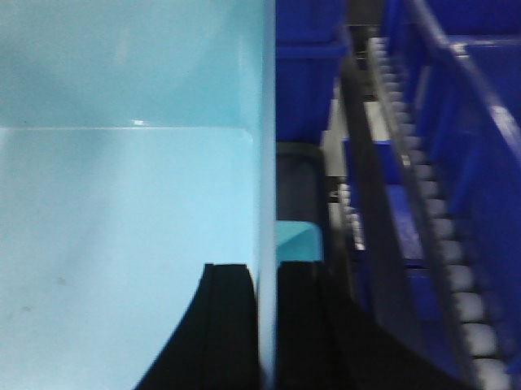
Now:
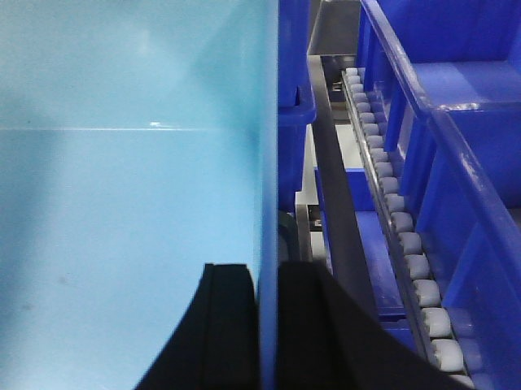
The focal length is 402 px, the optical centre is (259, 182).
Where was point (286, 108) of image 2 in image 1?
[321, 42]
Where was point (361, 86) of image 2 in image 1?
[385, 52]
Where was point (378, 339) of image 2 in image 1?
on the gripper
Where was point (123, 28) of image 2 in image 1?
out of view
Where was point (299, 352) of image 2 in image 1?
on the gripper
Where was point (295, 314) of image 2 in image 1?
on the gripper
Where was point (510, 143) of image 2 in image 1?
out of view
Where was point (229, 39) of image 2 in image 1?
out of view
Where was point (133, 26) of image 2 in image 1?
out of view
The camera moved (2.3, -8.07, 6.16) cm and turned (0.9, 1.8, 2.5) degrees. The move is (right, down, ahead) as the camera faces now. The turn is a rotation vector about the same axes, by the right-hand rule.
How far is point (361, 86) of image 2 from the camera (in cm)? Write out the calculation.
Same point in image 1: (385, 52)
Lens distortion: small
With the camera's turn undone = (385, 52) rotated by (-0.9, -1.8, -2.5) degrees = (365, 55)
Parallax in y = 55 - 86 = -31 px
Pixels from centre = 55 - 182 = -127 px
Depth = (focal length * move down - pixels from centre * move ahead) / parallax = (402 * (-8.07) - (-127) * 6.16) / (-31) = (-3244.14 - (-782.32)) / (-31) = -2461.82 / (-31) = 79.4 cm
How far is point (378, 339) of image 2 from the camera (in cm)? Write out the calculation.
Same point in image 1: it moves with the camera, so can't triangulate
Depth ~ 7.9 cm
